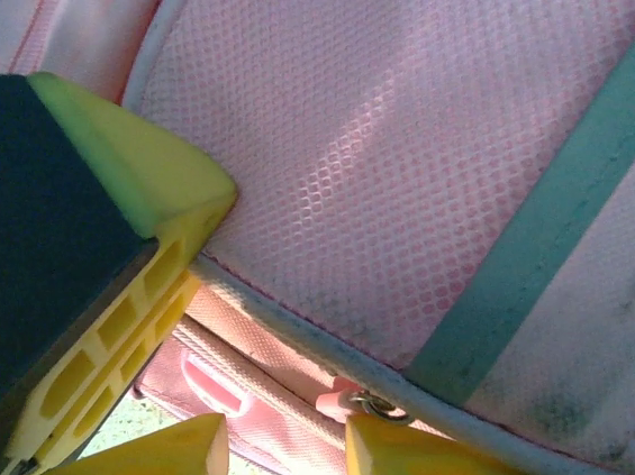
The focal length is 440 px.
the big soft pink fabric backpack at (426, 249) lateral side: right
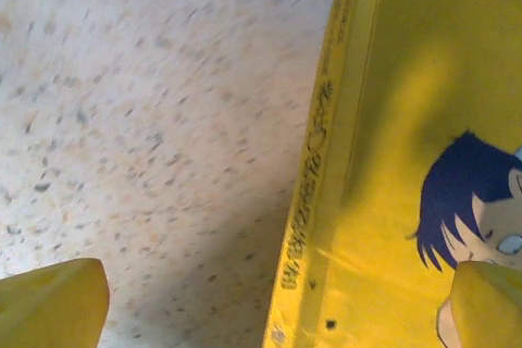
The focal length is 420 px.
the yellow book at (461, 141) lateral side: right
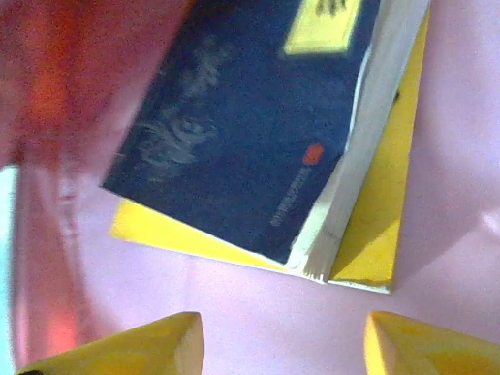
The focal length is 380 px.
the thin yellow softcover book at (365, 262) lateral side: right
